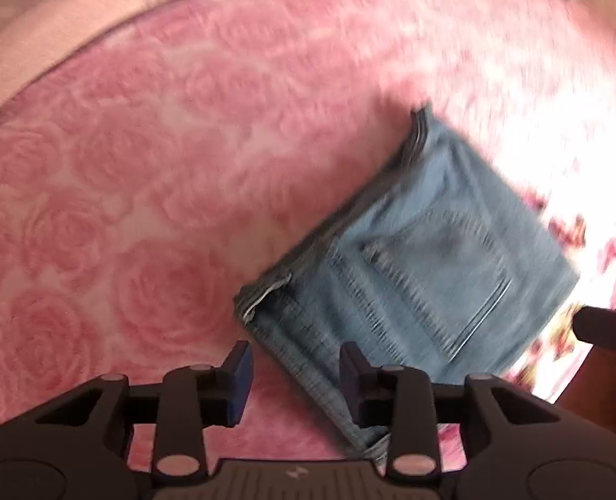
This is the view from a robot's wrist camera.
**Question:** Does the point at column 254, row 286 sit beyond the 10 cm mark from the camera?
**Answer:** Yes.

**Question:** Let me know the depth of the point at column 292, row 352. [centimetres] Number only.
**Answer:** 29

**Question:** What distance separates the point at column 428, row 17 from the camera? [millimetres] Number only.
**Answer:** 585

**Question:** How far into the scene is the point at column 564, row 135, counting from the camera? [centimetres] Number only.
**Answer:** 49

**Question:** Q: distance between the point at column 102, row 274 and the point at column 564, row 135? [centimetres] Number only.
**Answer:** 63

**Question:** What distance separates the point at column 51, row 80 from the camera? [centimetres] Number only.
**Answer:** 46

